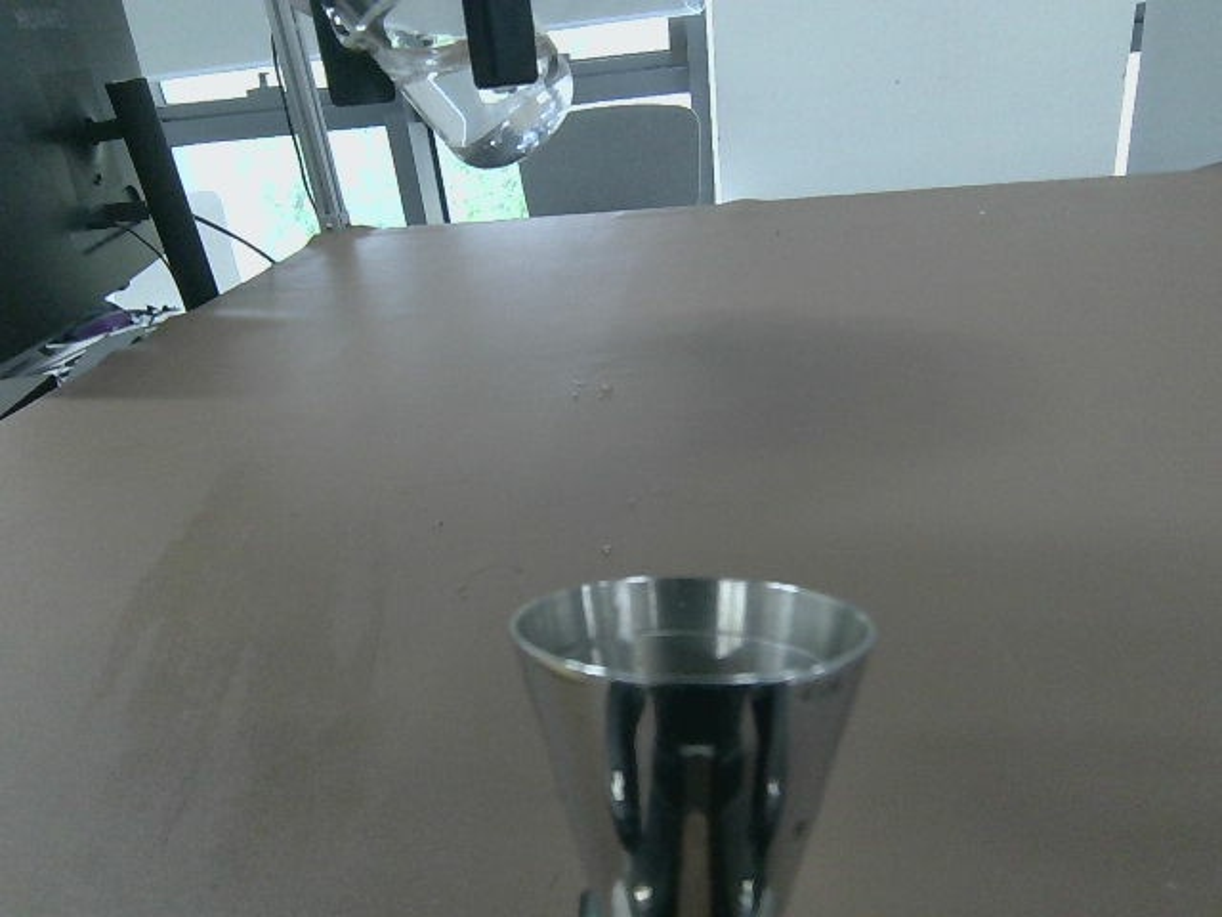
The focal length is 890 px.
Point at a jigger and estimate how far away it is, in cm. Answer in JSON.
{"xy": [694, 698], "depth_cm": 10.1}
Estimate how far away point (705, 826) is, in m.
0.108
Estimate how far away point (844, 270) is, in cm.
92.4
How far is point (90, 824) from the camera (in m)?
0.347
